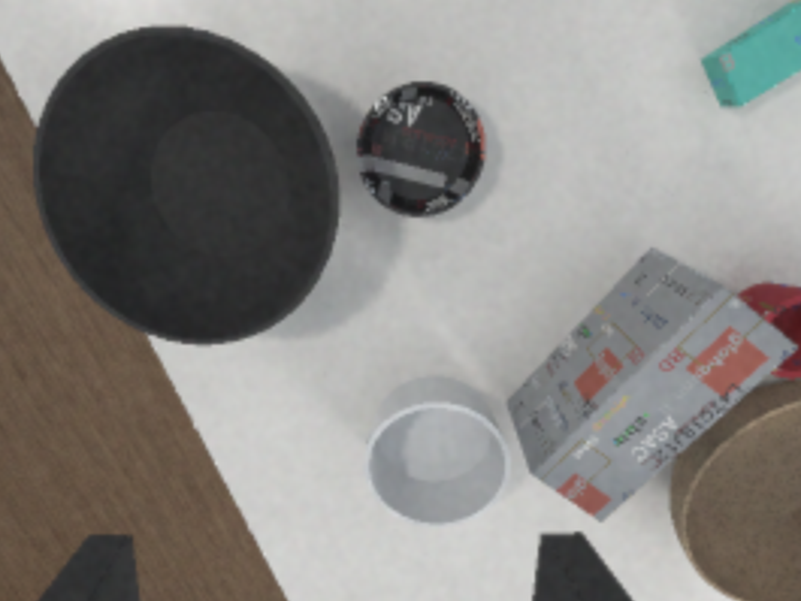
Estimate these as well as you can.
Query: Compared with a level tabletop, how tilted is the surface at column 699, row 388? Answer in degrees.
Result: 0
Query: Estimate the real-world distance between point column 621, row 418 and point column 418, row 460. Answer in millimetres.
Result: 147
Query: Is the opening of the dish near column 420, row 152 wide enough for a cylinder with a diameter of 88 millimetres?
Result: No
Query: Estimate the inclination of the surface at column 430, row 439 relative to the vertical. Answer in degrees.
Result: 90
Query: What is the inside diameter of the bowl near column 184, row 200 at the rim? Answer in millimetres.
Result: 141
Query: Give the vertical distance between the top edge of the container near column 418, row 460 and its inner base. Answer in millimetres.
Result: 42
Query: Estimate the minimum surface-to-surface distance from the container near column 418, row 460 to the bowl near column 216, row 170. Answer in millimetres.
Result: 85
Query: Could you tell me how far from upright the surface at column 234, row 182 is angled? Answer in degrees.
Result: 90
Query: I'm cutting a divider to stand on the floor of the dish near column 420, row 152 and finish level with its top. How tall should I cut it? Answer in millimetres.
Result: 20
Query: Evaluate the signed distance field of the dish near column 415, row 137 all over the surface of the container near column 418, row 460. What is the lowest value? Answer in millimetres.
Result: 101
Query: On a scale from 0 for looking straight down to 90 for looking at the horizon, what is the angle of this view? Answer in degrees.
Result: 17
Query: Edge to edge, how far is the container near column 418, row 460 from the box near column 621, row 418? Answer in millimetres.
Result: 8
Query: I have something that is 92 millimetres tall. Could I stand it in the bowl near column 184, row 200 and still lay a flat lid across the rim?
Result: No
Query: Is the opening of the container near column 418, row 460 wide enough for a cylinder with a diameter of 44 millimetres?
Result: Yes
